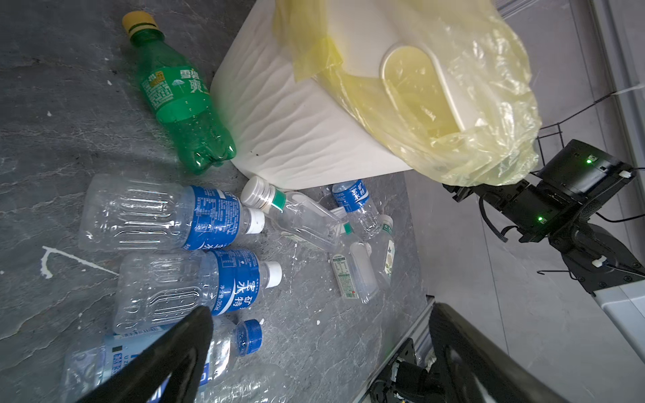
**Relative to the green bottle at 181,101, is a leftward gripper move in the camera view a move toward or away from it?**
Toward.

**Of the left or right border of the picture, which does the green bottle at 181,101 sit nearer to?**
Left.

